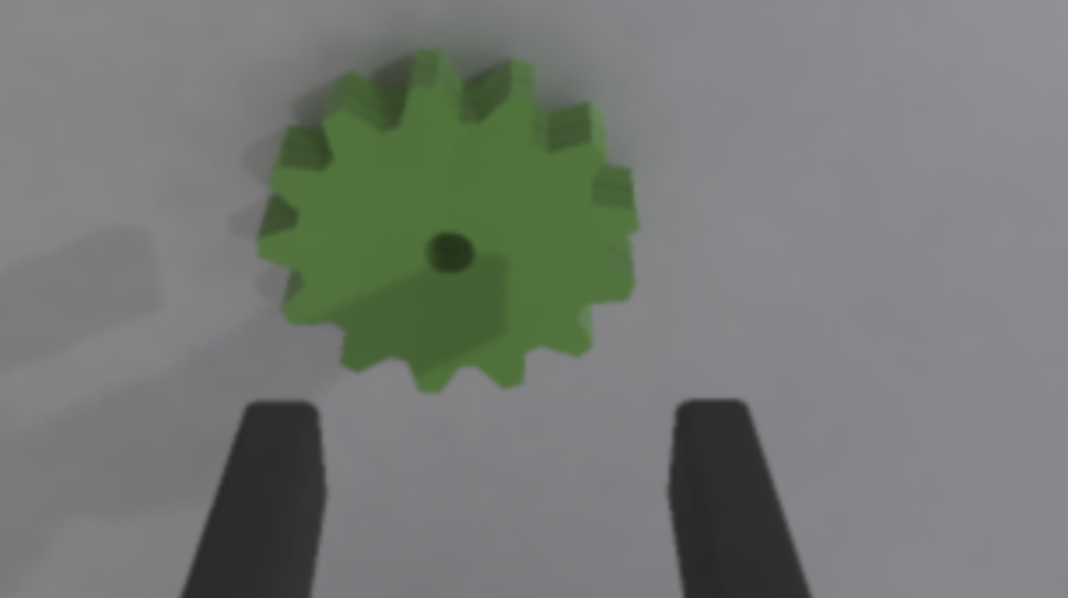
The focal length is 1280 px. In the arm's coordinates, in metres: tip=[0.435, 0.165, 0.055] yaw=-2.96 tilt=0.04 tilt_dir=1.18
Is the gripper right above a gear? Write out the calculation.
Gear: at (467, 187)
Where the gripper would land: (504, 208)
Offset right in the image ≈ -0.005 m
Offset up in the image ≈ 0.003 m
Image right, in the arm's axes = (cos(yaw), sin(yaw)) = (cos(-2.96), sin(-2.96)) = (-0.984, -0.181)
Image up, in the arm's axes = (-sin(yaw), cos(yaw)) = (0.181, -0.984)
Move = offset right * image right + offset up * image up = -0.005 * (-0.984, -0.181) + 0.003 * (0.181, -0.984) = (0.005, -0.002) m
Target = tip + move = (0.435, 0.165) + (0.005, -0.002) = (0.440, 0.163) m
Distance to move = sqrt(0.005^2 + (-0.002)^2) = 0.005 m
Lined up (within 0.02 m)? 0.005 < 0.02, so yes
